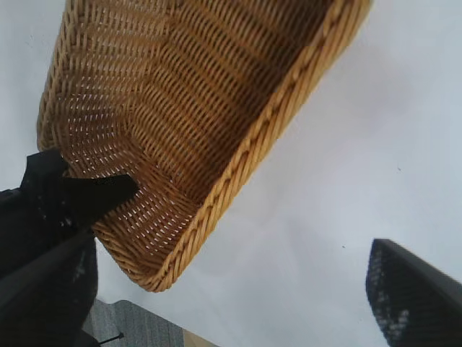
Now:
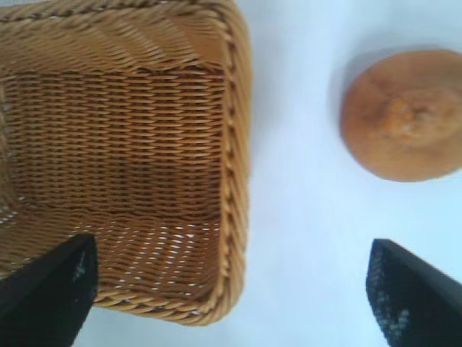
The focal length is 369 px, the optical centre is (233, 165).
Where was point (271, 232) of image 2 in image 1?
[438, 222]
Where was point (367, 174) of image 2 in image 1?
out of view
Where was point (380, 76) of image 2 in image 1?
out of view
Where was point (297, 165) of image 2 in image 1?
out of view
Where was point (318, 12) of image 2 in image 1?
out of view
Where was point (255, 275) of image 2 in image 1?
hidden
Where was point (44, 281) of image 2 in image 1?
on the gripper
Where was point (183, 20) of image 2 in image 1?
out of view
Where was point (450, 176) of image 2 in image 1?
out of view
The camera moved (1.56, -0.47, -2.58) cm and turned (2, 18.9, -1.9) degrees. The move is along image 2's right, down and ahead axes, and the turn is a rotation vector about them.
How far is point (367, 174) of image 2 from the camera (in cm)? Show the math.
In image 1: out of view, so can't triangulate
Depth ≈ 26.5 cm
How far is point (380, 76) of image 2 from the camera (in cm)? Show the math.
In image 1: out of view, so can't triangulate
Depth ≈ 22.1 cm
